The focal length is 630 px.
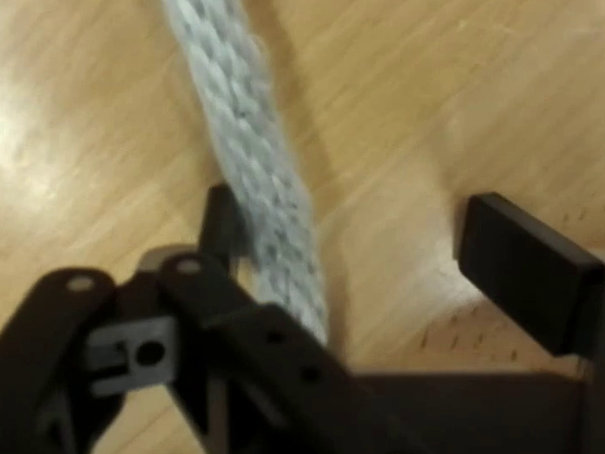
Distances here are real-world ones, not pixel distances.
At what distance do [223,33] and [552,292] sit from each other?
0.086 m

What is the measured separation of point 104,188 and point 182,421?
0.238 feet

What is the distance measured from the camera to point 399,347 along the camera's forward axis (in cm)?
17.2

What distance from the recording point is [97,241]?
15.6 cm

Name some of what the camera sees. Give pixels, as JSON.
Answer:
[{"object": "white rope", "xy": [235, 79]}]

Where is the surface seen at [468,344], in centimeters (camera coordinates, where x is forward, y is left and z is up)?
(17.3, -4.4, -3.1)

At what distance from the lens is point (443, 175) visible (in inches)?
6.01

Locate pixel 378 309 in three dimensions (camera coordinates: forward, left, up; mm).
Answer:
(167, -20, -22)

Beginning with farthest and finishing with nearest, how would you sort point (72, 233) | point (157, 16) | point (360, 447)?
1. point (72, 233)
2. point (157, 16)
3. point (360, 447)

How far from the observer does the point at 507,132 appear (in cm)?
14.9

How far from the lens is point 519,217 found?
150mm

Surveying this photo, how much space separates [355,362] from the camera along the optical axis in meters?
0.174

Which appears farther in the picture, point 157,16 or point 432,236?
point 432,236

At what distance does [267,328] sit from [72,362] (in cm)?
3.1

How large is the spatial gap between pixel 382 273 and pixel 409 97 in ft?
0.149

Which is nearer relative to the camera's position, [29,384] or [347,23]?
[29,384]

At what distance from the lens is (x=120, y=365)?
4.48 inches

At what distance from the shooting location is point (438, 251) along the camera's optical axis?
6.33 inches
